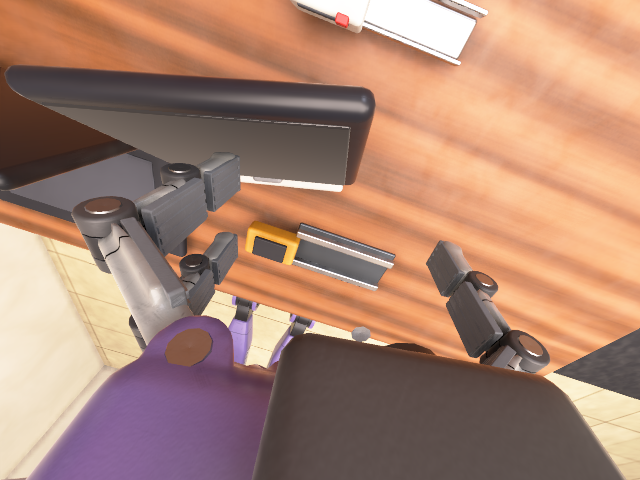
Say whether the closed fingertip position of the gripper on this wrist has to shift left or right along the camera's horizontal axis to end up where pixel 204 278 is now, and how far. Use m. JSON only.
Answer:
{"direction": "left", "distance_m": 0.072}

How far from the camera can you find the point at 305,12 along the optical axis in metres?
0.187

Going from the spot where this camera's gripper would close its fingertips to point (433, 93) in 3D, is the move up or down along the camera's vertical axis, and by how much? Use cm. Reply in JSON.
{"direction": "up", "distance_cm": 12.2}

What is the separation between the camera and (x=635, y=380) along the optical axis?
58.63 inches

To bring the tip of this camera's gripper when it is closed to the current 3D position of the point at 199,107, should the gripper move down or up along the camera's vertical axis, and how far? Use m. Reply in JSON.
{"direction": "up", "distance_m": 0.042}

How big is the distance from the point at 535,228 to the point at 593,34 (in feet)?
0.553

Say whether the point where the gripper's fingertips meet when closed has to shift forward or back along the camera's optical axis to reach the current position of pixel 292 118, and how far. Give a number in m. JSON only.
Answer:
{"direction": "back", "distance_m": 0.070}

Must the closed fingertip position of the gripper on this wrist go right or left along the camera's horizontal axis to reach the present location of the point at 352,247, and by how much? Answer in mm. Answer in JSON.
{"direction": "right", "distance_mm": 31}

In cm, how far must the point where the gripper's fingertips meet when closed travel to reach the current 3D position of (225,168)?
7.4

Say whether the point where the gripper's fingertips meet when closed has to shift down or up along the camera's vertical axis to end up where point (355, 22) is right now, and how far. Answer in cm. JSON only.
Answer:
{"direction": "up", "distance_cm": 13.6}

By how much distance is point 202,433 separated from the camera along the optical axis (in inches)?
1.29

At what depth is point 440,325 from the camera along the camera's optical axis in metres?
0.374

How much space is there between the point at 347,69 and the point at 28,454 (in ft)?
11.525

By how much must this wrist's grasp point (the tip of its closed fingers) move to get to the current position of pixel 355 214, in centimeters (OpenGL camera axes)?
(3.2, 2.5, -12.9)

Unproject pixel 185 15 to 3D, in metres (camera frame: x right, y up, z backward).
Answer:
(-0.112, 0.187, -0.198)

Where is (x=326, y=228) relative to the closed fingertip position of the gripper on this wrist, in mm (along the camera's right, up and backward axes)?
(-2, 9, -145)

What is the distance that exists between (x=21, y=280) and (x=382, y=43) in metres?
2.327

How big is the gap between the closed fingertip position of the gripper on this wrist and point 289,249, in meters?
0.146

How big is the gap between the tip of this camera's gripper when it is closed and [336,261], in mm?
171

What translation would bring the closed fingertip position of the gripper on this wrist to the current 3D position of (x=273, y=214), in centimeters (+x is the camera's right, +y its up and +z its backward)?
(-6.9, 2.7, -14.4)
